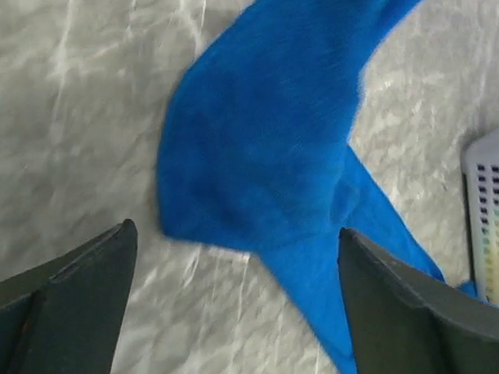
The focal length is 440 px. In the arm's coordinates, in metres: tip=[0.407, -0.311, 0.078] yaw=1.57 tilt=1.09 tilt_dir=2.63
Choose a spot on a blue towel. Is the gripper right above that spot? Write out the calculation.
Blue towel: at (241, 144)
Spot straight below the gripper: (145, 223)
Offset right in the image: about 0.042 m
Offset up in the image: about 0.037 m
Image right, in the arm's axes = (cos(yaw), sin(yaw)) = (cos(1.57), sin(1.57)) = (0.001, 1.000)
Image up, in the arm's axes = (-sin(yaw), cos(yaw)) = (-1.000, 0.001)
Move = offset right * image right + offset up * image up = 0.042 * (0.001, 1.000) + 0.037 * (-1.000, 0.001) = (-0.037, 0.042) m
Target = tip + move = (0.407, -0.311) + (-0.037, 0.042) = (0.370, -0.269) m
Length of the move = sqrt((-0.037)^2 + 0.042^2) = 0.056 m
Lined up (within 0.02 m)? 0.056 >= 0.02, so no
